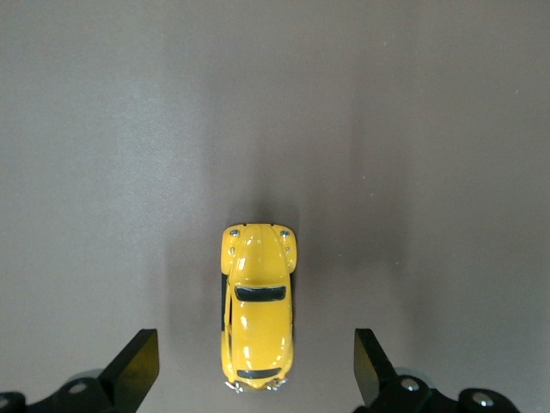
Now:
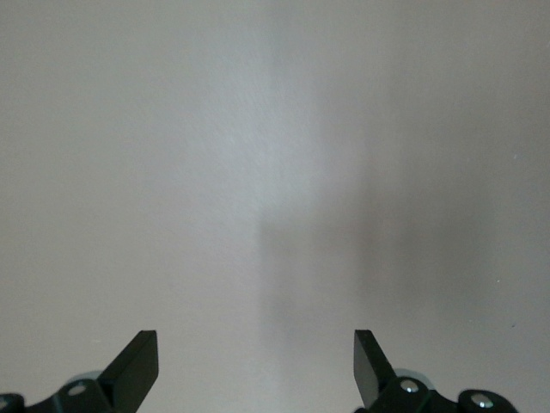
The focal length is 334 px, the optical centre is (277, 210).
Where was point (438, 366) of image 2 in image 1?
out of view
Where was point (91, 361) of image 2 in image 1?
out of view
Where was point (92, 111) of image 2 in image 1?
out of view
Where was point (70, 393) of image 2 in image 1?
on the gripper
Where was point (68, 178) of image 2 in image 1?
out of view
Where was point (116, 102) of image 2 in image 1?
out of view
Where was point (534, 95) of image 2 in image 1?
[383, 317]
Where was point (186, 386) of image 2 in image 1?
out of view
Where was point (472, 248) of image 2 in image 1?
out of view
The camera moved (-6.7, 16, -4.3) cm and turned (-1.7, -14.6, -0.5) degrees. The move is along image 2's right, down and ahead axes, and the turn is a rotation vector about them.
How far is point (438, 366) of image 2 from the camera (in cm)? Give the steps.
Same point in image 1: out of view, so can't triangulate
Estimated depth: about 28.6 cm
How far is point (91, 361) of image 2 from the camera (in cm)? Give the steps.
Same point in image 1: out of view, so can't triangulate
Estimated depth: about 32.5 cm
